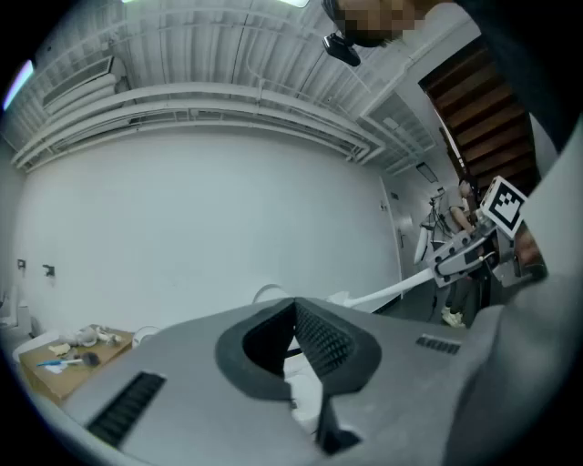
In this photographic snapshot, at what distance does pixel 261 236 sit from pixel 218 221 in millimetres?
355

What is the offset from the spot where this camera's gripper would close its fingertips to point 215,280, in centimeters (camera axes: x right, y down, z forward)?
(-55.7, 29.5, 76.6)

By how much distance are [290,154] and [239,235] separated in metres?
1.001

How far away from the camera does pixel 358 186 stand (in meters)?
1.678

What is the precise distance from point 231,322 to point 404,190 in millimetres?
3430

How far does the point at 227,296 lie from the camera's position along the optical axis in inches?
34.78

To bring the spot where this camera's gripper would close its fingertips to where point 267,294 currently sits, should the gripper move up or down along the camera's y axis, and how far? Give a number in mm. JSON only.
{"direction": "down", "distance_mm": 397}

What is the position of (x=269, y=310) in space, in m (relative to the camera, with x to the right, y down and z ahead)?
(-0.016, 0.054, 0.086)

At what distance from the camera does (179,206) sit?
2.852 ft

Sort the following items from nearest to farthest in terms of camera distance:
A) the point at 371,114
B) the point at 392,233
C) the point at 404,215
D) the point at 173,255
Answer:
the point at 173,255
the point at 371,114
the point at 392,233
the point at 404,215

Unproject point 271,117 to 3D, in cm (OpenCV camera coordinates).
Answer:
(-22.0, -117.9, 116.6)

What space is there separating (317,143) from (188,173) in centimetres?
149.7

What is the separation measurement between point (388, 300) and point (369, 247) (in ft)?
2.668

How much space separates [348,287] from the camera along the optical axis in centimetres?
128.2

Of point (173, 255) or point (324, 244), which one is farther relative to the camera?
point (324, 244)

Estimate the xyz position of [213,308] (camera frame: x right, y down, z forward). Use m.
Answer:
(-0.562, 0.545, 0.829)

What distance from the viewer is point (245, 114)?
3.446 feet

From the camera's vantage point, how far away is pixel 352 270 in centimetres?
134.3

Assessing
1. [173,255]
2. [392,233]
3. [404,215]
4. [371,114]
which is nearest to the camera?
[173,255]

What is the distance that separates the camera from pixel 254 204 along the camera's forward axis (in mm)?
1097

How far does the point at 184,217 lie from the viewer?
872mm

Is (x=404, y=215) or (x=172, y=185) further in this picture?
(x=404, y=215)

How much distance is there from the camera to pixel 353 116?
1.247 meters

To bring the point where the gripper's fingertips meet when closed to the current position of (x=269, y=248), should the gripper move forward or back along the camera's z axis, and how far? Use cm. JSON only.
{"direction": "forward", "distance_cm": 95.9}

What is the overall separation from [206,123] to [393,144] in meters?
2.453

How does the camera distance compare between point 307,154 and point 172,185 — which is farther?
point 307,154

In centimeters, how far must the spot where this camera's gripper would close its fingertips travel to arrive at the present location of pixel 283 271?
100.2
